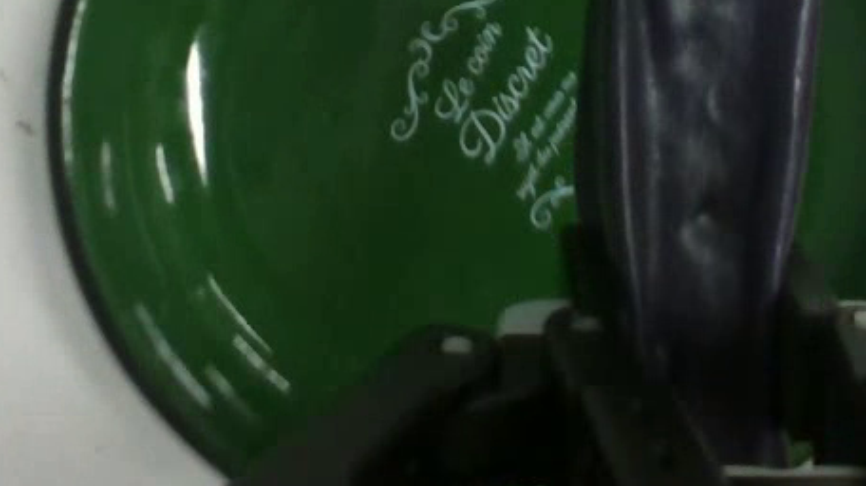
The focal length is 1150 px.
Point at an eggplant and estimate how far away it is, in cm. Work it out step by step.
Position in the image: (705, 25)
Endpoints: (582, 88), (809, 106)
Size in the image = sqrt((809 - 582)^2 + (106 - 88)^2) = 228 px
True size ≈ 3.2 cm
Distance = focal length * true size / size in the image = 1150 * 3.2 / 228 = 16.1 cm
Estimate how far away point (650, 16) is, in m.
0.157
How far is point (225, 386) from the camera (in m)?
0.280
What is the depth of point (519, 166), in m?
0.306
